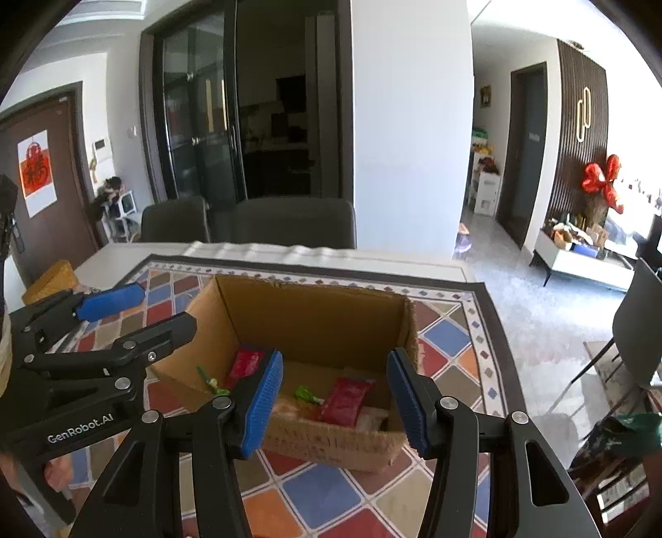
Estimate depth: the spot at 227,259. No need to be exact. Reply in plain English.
The spot at 227,259 sits about 64 cm away.
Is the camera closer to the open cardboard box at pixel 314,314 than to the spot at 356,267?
Yes
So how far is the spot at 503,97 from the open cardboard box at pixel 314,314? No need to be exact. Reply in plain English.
Roughly 375 cm.
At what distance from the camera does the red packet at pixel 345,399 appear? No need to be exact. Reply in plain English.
About 28 cm from the camera.
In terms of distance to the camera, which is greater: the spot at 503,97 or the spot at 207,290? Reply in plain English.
The spot at 503,97 is more distant.
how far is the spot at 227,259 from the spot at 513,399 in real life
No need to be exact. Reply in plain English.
Approximately 69 cm.
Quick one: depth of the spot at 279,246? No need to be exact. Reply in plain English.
Depth: 68 cm.
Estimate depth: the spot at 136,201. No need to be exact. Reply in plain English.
It's roughly 158 cm from the lens.
